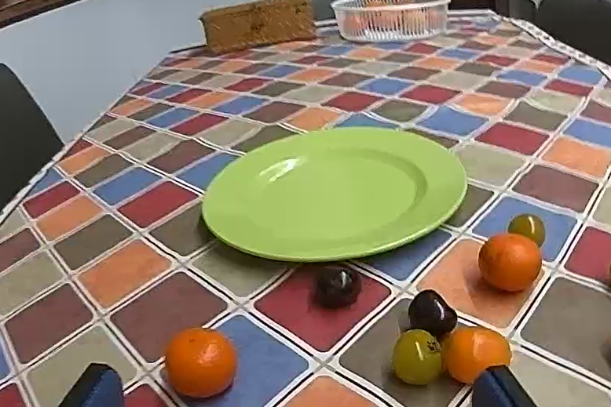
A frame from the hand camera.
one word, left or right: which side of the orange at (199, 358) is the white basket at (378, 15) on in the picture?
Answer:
right
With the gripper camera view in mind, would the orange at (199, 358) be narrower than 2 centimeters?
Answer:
no
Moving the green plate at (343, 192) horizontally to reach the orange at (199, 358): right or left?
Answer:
left
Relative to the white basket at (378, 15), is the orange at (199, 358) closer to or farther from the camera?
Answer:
closer
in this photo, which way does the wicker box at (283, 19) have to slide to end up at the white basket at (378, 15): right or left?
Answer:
right
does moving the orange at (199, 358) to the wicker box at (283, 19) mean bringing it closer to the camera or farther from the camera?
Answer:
farther
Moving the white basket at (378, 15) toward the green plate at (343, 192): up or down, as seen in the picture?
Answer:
down
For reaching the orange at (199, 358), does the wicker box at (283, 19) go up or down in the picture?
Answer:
down
